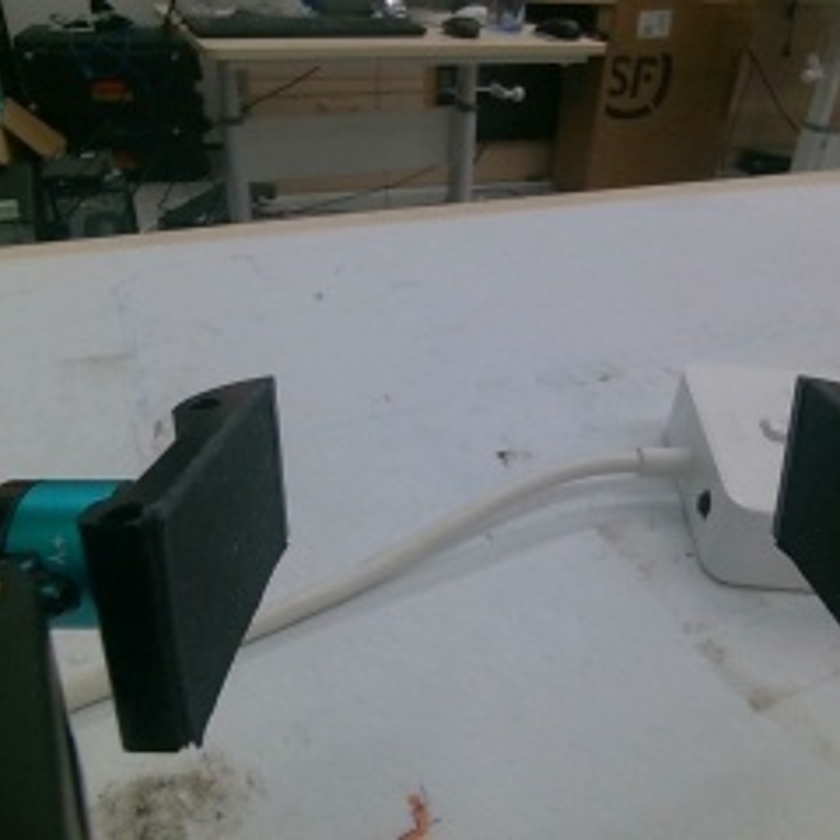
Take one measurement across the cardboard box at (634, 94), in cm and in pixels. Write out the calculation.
Actual span ≈ 58.1 cm
Edges: (565, 94), (733, 94)
Span in the image = 733 - 565 = 168 px
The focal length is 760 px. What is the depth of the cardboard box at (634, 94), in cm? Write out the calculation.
Depth = focal length × actual span / span in the image = 760 × 58.1 / 168 = 262.8 cm
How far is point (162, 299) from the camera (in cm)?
37.2
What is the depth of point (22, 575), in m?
0.067
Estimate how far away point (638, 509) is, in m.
0.258
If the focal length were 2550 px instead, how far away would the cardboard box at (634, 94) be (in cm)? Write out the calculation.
Depth = focal length × actual span / span in the image = 2550 × 58.1 / 168 = 881.9 cm
